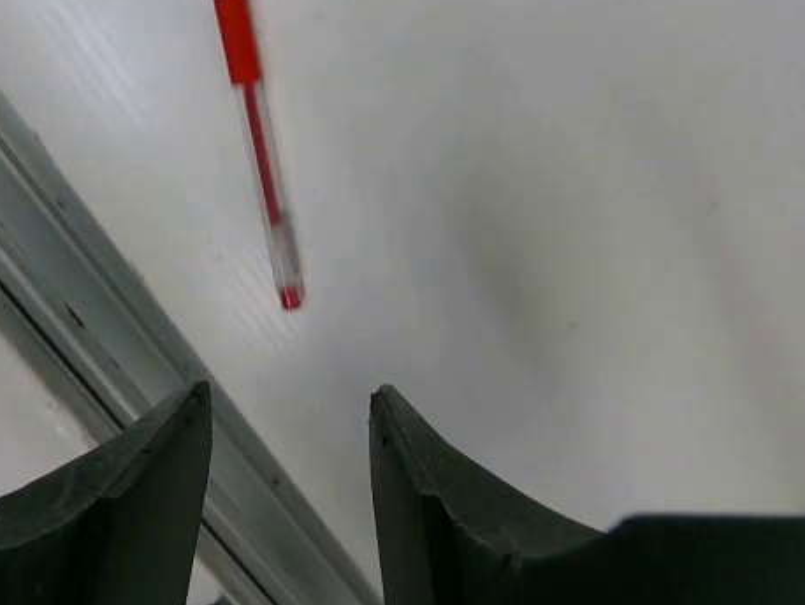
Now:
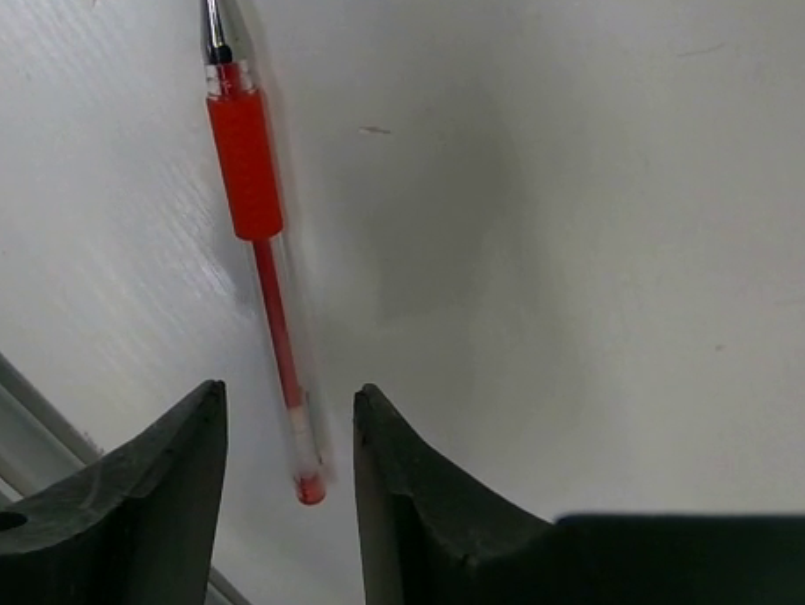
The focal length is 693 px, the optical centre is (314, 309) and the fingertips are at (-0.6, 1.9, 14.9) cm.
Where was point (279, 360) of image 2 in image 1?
[262, 178]
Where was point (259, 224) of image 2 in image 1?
[246, 70]
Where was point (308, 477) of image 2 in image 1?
[288, 287]
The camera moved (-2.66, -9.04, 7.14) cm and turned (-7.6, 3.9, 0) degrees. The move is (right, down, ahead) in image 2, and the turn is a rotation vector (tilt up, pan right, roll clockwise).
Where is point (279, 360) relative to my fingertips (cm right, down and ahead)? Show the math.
In image 1: (262, 178)
Lens distortion: small
With the camera's turn undone = (262, 178) rotated by (7.6, -3.9, 0) degrees = (211, 78)
Disparity in y = 78 − 360 = -282 px
Pixels from centre = 78 − 309 = -231 px
Depth = (focal length × move down − pixels from centre × move ahead) / disparity = (693 × (-9.04) − (-231) × 7.14) / (-282) = (-6264.72 − (-1649.34)) / (-282) = -4615.38 / (-282) = 16.4 cm
Right of the camera = (x − centre x) × depth / focal length = (279 − 314) × 16.4 / 693 = -0.8 cm
Down from the camera = (y − centre y) × depth / focal length = (360 − 309) × 16.4 / 693 = 1.2 cm
Offset = (right, down, depth) − fingertips = (-0.8, 1.2, 16.4) − (-0.6, 1.9, 14.9) = (-0.2, -0.7, 1.5) cm
Would closing now pinch that exact spot? maybe
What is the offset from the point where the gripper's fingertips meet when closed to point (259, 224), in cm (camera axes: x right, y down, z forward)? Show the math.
In image 1: (246, 70)
Lens distortion: small
With the camera's turn undone = (246, 70) rotated by (7.6, -3.9, 0) degrees = (193, -41)
Disparity in y = -41 − 224 = -265 px
Pixels from centre = -41 − 309 = -350 px
Depth = (focal length × move down − pixels from centre × move ahead) / disparity = (693 × (-9.04) − (-350) × 7.14) / (-265) = (-6264.72 − (-2499)) / (-265) = -3765.72 / (-265) = 14.2 cm
Right of the camera = (x − centre x) × depth / focal length = (259 − 314) × 14.2 / 693 = -1.1 cm
Down from the camera = (y − centre y) × depth / focal length = (224 − 309) × 14.2 / 693 = -1.7 cm
Offset = (right, down, depth) − fingertips = (-1.1, -1.7, 14.2) − (-0.6, 1.9, 14.9) = (-0.5, -3.6, -0.7) cm
Would closing now pinch that exact spot? no
